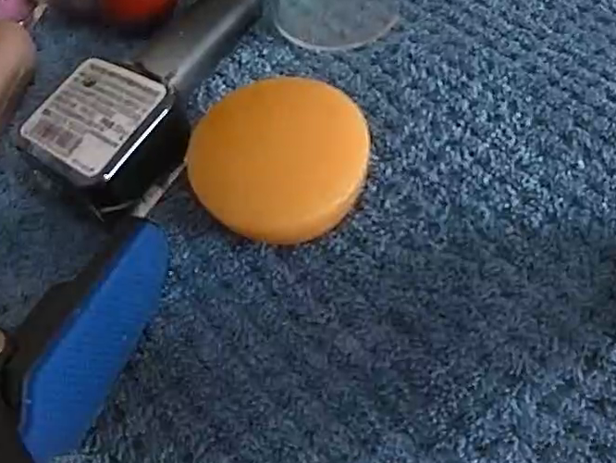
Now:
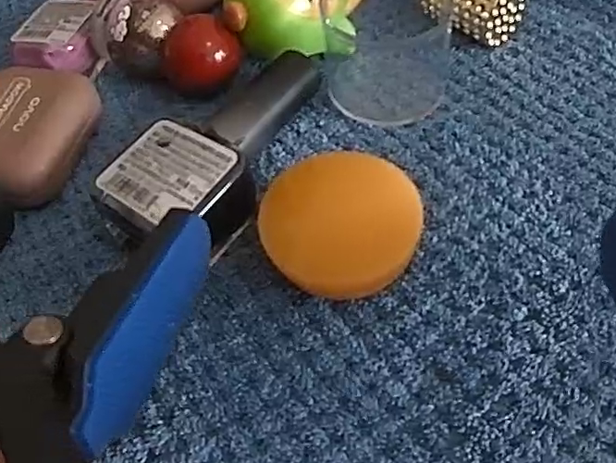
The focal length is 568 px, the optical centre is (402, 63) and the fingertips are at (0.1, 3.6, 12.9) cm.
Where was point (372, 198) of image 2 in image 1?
[317, 129]
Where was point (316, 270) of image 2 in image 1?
[256, 213]
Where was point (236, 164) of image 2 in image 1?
[164, 98]
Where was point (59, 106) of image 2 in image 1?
out of view
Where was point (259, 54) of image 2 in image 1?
out of view
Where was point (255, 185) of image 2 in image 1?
[190, 122]
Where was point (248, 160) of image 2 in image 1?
[180, 95]
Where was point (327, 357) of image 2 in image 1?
[270, 310]
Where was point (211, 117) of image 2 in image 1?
[143, 51]
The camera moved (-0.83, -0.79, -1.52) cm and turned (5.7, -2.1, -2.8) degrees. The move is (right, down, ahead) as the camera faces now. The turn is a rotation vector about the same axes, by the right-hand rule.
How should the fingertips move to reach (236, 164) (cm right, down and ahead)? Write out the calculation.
Match in image 1: (164, 98)
Lens distortion: too large to triangulate
Estimated depth ≈ 13.5 cm
Right of the camera ≈ -4.1 cm
Down from the camera ≈ 2.5 cm
Offset = (right, down, depth) − fingertips = (-4.1, 2.5, 13.5) − (0.1, 3.6, 12.9) = (-4.2, -1.1, 0.6) cm
Would closing now pinch that exact spot? maybe
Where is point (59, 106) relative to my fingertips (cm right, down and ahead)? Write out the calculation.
Match in image 1: out of view, so can't triangulate
Estimated depth ≈ 15.1 cm
Right of the camera ≈ -10.5 cm
Down from the camera ≈ 1.3 cm
Offset = (right, down, depth) − fingertips = (-10.5, 1.3, 15.1) − (0.1, 3.6, 12.9) = (-10.6, -2.3, 2.2) cm
Would closing now pinch that exact spot? no
